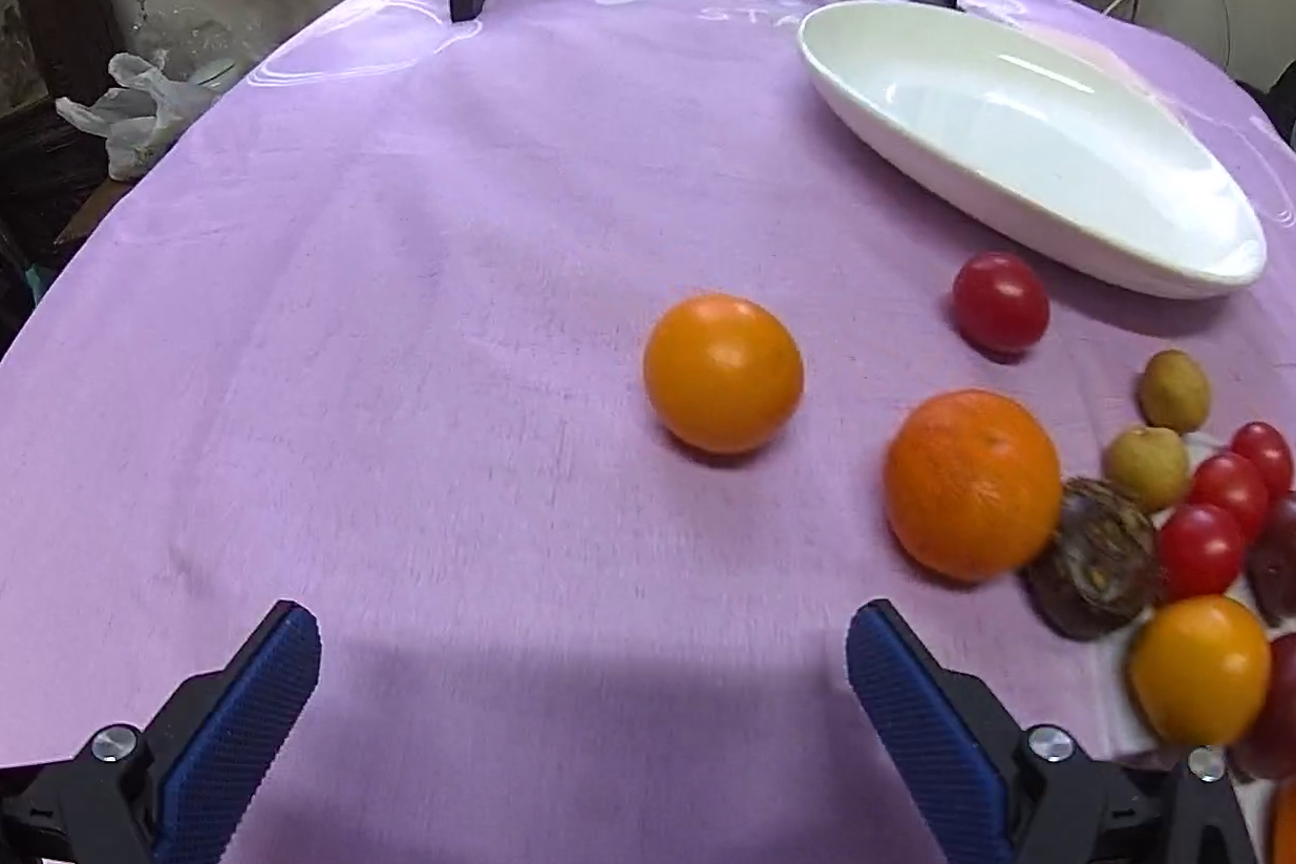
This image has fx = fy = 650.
If the dish at (1031, 148) were picked up and set down at the smooth orange fruit at (721, 373), which way would it have moved across the image: left or right?
[a] right
[b] left
[b]
Is the smooth orange fruit at (721, 373) over 0.6 in wide?
[a] Yes
[b] No
[a]
If the robot picked up the dish at (1031, 148) and carried it over to the smooth orange fruit at (721, 373), would it move up or down in the image?
[a] up
[b] down
[b]
For moving the red tomato at (999, 301) to the dish at (1031, 148), state the direction in the image: up or down.
[a] up
[b] down
[a]
